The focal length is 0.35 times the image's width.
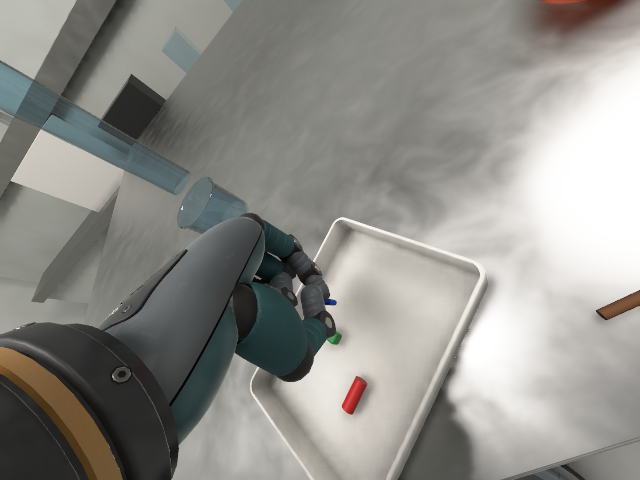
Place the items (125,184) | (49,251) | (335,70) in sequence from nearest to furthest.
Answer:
(335,70), (125,184), (49,251)

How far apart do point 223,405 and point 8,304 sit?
2.627 m

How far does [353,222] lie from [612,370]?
0.576ft

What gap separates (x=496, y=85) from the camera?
22.3cm

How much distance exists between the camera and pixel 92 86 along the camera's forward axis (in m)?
1.212

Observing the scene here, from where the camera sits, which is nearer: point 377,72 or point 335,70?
point 377,72

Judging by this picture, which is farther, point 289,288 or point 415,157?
point 415,157

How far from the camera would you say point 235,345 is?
0.280ft

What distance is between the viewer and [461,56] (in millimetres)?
257

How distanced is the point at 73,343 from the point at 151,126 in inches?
52.80

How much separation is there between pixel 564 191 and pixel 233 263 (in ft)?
0.710

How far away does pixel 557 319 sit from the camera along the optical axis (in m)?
0.147

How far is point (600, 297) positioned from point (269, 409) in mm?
240

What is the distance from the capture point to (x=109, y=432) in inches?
1.89

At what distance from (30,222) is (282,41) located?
6.820 feet

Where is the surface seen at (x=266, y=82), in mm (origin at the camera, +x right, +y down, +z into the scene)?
(-115, -338, 527)

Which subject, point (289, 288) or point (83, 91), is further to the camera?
point (83, 91)

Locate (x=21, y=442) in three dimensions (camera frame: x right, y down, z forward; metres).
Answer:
(-0.047, 0.032, 0.039)

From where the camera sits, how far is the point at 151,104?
3.765ft

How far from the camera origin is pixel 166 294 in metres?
0.079

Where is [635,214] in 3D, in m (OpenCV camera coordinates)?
(0.185, -0.015, 0.144)

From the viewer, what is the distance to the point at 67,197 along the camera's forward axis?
51.31 inches

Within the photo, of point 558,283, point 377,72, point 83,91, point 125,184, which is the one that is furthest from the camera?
point 83,91
